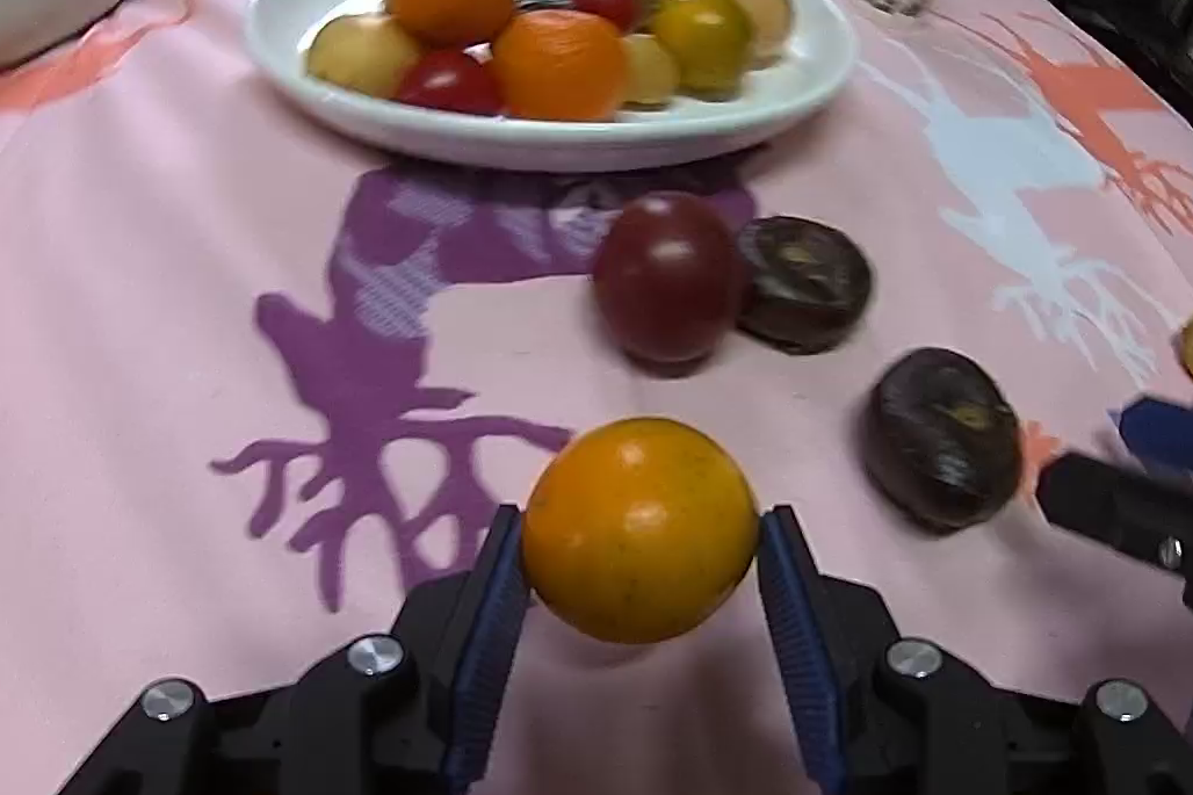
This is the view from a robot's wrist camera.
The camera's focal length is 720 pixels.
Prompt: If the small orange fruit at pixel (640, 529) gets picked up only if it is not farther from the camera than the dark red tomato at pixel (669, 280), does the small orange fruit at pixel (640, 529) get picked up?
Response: yes

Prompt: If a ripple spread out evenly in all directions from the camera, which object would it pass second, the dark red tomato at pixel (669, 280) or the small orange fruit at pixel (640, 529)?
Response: the dark red tomato

